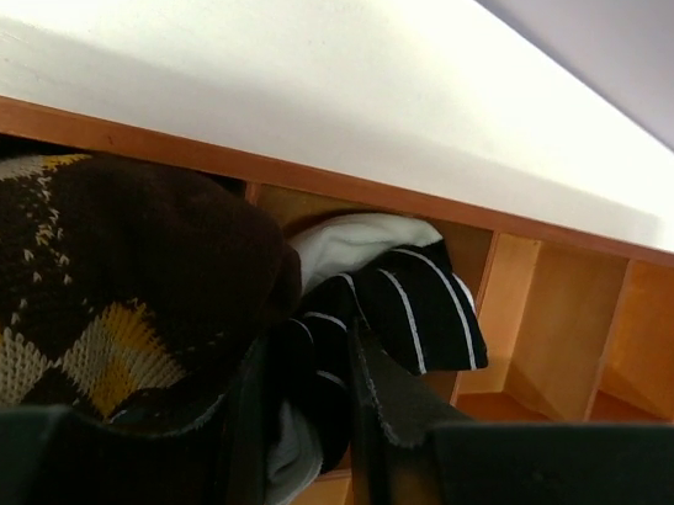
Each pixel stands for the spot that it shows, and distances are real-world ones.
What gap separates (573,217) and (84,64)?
0.747 feet

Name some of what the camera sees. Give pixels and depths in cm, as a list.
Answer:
- black striped sock (414, 302): 14.7 cm
- brown checkered rolled sock (88, 277): 9.1 cm

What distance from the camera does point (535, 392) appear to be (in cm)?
23.4

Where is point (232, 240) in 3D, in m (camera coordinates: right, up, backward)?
(-0.022, 0.002, -0.103)

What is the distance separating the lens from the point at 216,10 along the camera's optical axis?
5.81 inches

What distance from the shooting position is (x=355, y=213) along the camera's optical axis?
0.163m

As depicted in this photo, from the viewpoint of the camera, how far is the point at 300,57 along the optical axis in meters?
0.163

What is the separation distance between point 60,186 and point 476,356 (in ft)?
0.398

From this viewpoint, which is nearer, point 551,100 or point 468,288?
point 468,288

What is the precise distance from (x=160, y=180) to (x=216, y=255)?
19 mm

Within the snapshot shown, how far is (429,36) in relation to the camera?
18.6cm

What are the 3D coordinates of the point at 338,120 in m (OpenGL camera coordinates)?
(0.000, 0.048, -0.175)

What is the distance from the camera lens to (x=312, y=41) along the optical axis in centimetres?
16.4

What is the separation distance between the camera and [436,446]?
32 millimetres

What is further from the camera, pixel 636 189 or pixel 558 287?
pixel 636 189

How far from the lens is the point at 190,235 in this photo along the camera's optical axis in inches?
3.91

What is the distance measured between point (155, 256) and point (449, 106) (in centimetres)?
14.3

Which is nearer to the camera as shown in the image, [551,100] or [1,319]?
[1,319]
